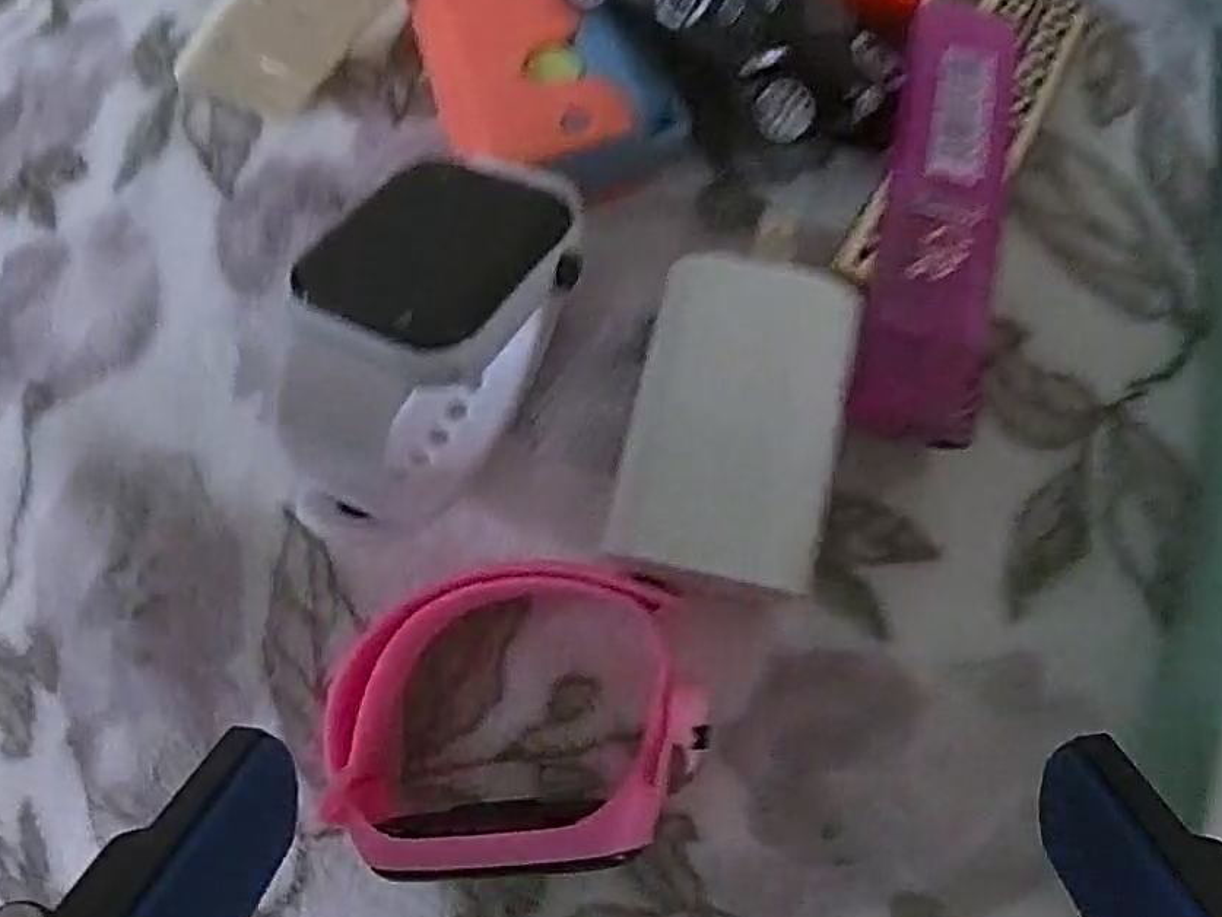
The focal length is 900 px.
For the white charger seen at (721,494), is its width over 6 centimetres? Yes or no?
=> no
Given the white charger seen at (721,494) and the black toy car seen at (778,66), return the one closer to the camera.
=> the white charger
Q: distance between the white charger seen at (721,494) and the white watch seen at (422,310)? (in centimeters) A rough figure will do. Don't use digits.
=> four centimetres
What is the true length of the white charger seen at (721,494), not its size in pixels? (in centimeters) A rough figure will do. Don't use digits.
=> four centimetres
